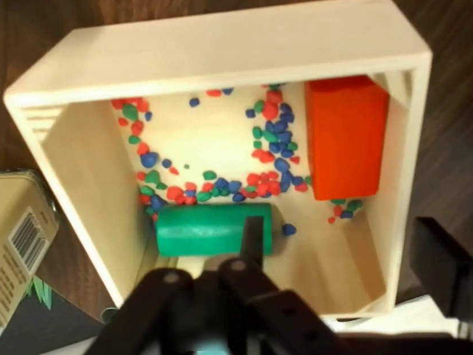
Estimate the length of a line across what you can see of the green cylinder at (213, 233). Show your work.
Real span ≈ 2.7 cm
Endpoints: (213, 205), (214, 255)
Apparent span = √((214 - 213)² + (255 - 205)²) = 50 px
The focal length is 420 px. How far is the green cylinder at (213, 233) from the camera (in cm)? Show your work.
Depth = focal length × real span / apparent span = 420 × 2.7 / 50 = 22.7 cm
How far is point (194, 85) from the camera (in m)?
0.128
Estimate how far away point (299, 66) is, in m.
0.123
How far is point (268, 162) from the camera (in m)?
0.213
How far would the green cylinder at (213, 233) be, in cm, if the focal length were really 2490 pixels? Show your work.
Depth = focal length × real span / apparent span = 2490 × 2.7 / 50 = 134.5 cm
